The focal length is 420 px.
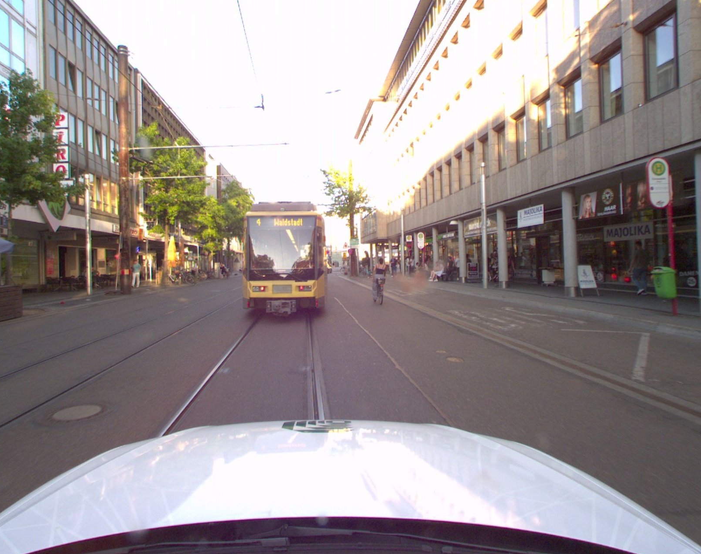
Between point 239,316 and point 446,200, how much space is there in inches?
725

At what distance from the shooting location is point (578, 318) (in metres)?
11.0

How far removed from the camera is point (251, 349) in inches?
294

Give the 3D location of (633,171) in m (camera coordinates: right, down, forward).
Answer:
(8.27, -3.10, 13.28)

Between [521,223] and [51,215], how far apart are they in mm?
20472

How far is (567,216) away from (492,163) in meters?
5.93

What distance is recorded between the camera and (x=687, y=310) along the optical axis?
11.4 m

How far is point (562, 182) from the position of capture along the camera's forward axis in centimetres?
1540

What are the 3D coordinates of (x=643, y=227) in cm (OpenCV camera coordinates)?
(1066, -182, 1663)

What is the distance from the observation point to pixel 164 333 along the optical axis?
956 cm

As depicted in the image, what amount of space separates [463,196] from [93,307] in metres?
19.1

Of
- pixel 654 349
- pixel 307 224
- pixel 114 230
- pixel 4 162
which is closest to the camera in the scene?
pixel 654 349

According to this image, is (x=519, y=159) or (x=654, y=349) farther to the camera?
(x=519, y=159)

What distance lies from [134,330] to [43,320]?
4031mm

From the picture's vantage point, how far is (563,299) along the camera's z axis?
49.1 feet

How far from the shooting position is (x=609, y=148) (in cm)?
1300

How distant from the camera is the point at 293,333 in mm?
9213

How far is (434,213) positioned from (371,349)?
23212mm

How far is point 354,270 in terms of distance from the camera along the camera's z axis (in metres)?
46.1

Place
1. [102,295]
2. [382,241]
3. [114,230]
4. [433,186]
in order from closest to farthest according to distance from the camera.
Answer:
[102,295]
[114,230]
[433,186]
[382,241]

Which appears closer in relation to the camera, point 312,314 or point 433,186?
point 312,314

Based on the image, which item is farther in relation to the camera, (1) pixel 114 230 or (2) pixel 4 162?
(1) pixel 114 230

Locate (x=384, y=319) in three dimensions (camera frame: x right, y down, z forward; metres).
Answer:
(0.84, 1.12, 11.53)
